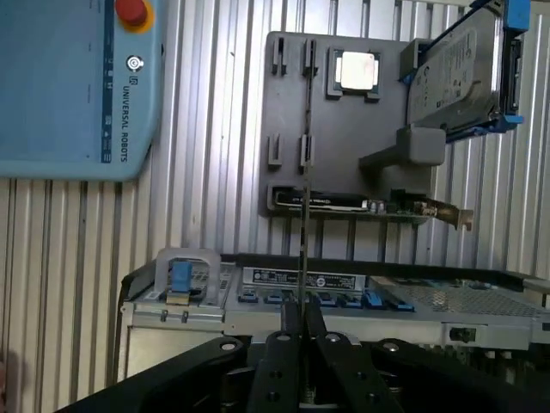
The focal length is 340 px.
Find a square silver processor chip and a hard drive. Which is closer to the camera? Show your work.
Square silver processor chip: at (356, 73), depth ≈ 38.7 cm
Hard drive: at (465, 85), depth ≈ 29.5 cm
Comparison: 29.5 < 38.7
Answer: hard drive
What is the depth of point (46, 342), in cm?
39.3
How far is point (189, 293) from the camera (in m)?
0.243
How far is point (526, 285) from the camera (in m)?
0.361
